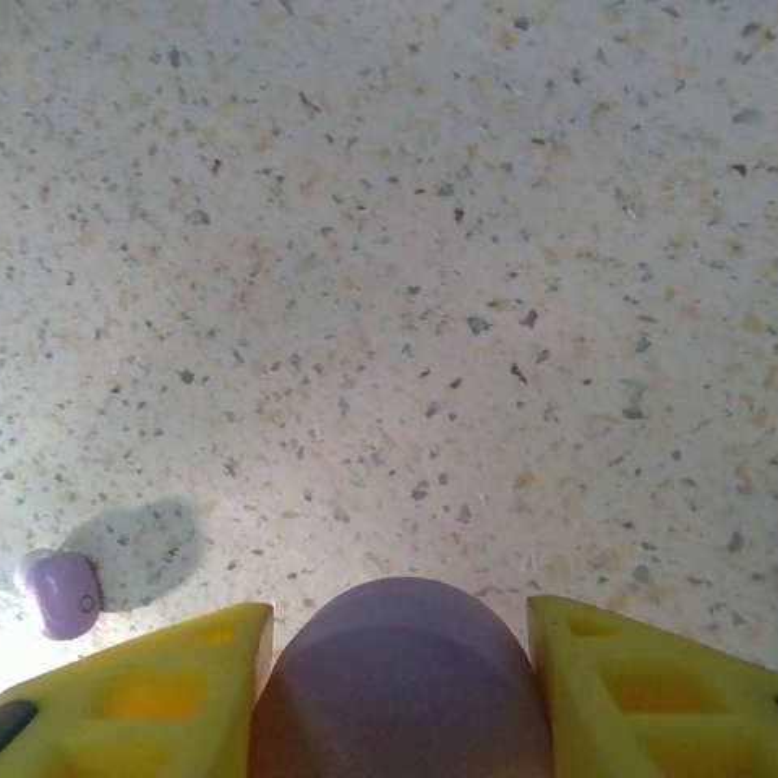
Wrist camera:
<question>As seen in the photo, which lies farther from the camera: the lilac earbuds at (60, 590) or the lilac case at (397, 689)?
a) the lilac case
b) the lilac earbuds</question>
<answer>b</answer>
<question>Need the lilac earbuds at (60, 590)'s length.
a) 3.5 cm
b) 2.3 cm
c) 5.1 cm</question>
<answer>b</answer>
